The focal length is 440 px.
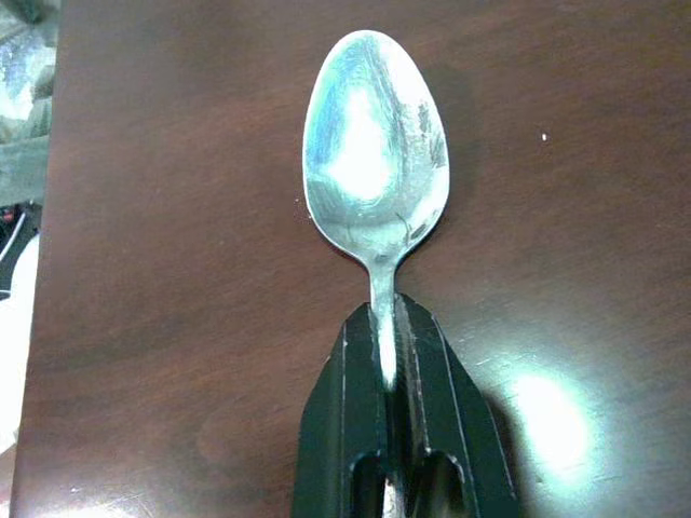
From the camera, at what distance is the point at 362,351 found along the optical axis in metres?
0.08

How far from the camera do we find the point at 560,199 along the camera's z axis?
111 mm

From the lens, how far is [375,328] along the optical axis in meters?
0.09

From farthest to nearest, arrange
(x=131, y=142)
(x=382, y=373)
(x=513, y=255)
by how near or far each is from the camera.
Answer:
(x=131, y=142) → (x=513, y=255) → (x=382, y=373)

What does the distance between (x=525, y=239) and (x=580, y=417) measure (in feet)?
0.14

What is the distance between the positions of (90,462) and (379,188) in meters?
0.10

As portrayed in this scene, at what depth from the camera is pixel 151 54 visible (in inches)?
6.89

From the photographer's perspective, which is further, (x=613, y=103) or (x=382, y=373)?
(x=613, y=103)

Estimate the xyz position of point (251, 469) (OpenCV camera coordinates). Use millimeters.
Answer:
(-23, 50, 103)

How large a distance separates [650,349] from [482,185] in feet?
0.18

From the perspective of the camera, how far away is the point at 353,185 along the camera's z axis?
12.2 cm

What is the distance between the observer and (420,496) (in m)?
0.07

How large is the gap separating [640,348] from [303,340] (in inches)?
3.08

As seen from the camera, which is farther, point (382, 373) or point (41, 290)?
point (41, 290)

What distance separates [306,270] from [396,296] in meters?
0.03

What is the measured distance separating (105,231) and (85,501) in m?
0.08

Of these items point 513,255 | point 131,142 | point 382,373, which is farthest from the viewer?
point 131,142

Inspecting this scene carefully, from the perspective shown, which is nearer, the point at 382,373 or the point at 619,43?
the point at 382,373

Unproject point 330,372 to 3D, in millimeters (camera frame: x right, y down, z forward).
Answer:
(-3, 21, 81)

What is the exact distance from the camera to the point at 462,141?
0.389ft

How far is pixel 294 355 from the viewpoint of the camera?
112 millimetres

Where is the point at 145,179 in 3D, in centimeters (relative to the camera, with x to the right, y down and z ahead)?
(-6.9, -2.7, 14.8)

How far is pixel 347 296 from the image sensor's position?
0.11 m
